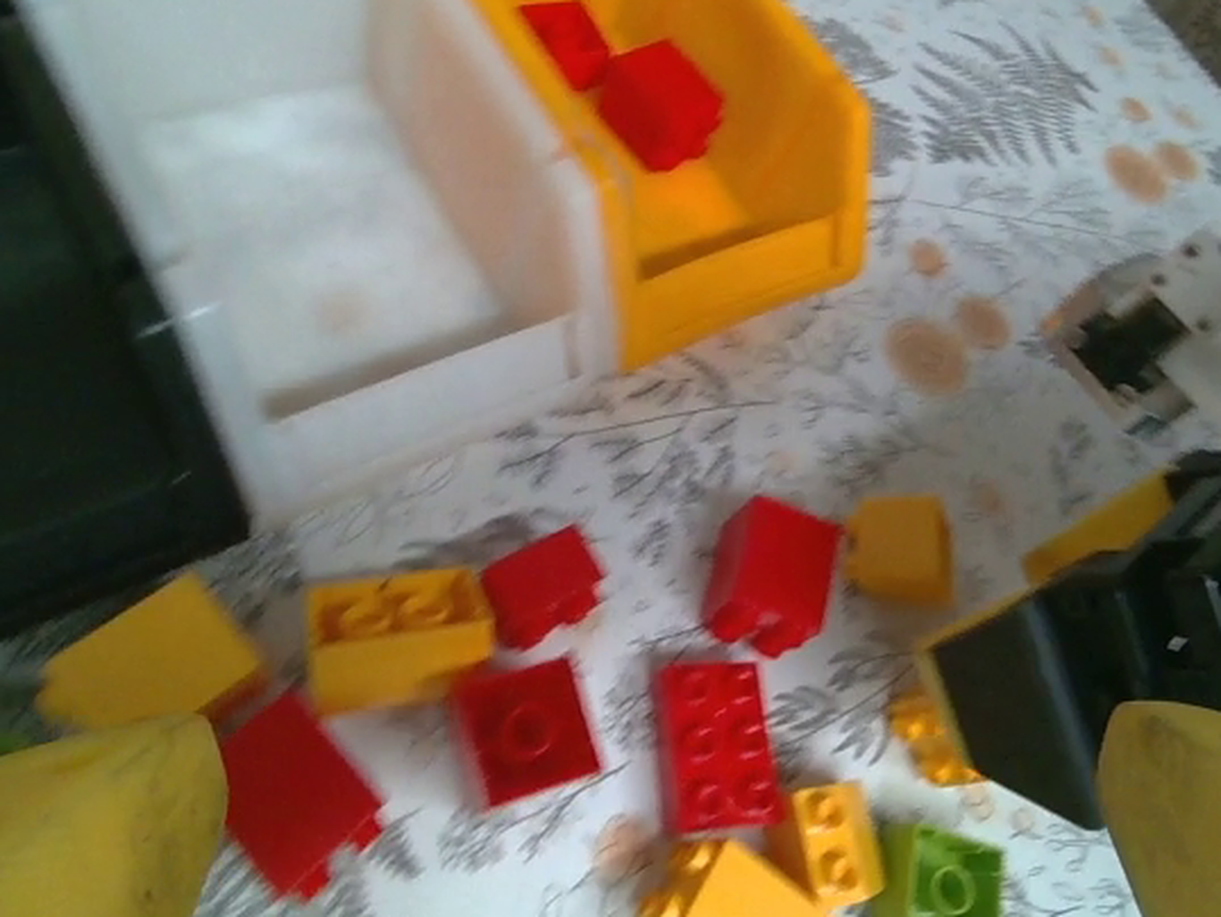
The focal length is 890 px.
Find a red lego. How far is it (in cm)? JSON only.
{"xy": [300, 804], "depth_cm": 21.4}
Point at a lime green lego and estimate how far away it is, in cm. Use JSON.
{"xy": [945, 877], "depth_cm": 26.7}
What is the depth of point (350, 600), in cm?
25.5
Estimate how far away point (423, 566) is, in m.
0.280
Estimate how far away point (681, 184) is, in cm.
37.9
